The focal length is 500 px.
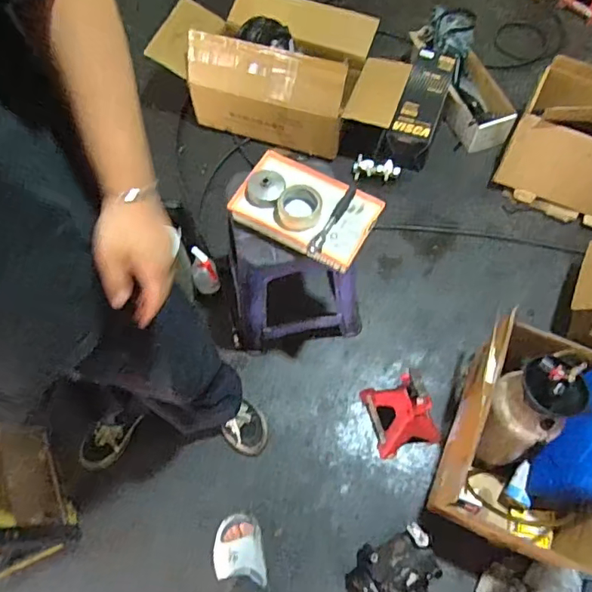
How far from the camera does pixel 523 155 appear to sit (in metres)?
1.783

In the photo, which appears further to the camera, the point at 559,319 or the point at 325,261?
the point at 559,319

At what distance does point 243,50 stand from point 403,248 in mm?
874

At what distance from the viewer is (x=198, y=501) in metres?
1.384

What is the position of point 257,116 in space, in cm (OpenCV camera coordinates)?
(-14.2, -65.8, 184.0)

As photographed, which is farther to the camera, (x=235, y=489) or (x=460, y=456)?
(x=235, y=489)

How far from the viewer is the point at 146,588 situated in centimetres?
131.9

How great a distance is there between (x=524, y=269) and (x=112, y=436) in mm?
1385

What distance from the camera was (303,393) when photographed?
1.534 m

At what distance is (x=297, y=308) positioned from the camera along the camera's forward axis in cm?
163.1

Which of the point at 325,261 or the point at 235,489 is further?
the point at 235,489

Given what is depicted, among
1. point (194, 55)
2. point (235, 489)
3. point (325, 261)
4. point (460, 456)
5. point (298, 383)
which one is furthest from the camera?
point (194, 55)

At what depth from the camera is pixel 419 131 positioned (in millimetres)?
1783

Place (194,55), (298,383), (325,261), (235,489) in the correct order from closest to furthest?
(325,261), (235,489), (298,383), (194,55)

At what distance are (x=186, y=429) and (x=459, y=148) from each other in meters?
1.419

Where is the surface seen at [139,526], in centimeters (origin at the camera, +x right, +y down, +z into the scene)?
(-43.6, 64.2, 139.7)

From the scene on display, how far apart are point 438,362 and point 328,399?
363 mm

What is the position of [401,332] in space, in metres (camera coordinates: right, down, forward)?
(0.335, 0.116, 1.592)

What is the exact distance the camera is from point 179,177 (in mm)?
1886

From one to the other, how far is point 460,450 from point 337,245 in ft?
2.028

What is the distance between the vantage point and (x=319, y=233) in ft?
3.671

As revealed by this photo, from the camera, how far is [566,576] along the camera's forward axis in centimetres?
130.2

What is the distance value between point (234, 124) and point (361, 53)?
533 mm
